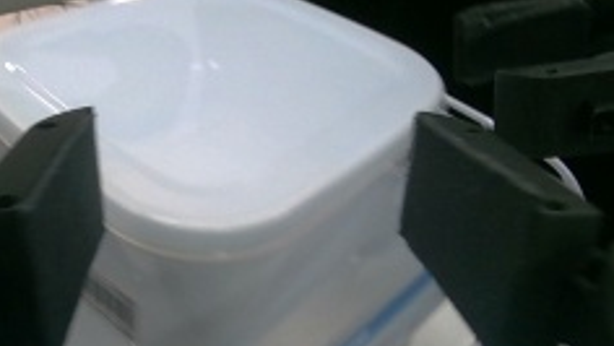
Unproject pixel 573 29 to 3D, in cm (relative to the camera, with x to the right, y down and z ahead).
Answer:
(8.2, -4.5, 19.0)

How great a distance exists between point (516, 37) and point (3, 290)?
173mm

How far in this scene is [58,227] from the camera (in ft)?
0.263

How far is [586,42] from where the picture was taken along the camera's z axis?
0.621 feet

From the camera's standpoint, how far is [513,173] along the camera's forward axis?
8.5 cm

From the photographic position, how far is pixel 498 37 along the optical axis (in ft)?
0.638

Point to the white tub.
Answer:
(212,115)

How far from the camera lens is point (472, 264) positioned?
0.302 ft

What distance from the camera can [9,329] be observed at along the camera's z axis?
73 mm

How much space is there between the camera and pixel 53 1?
159.4 centimetres

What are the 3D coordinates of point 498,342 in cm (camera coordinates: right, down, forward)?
(2.7, 2.4, 8.6)

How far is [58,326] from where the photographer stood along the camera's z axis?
0.078 metres
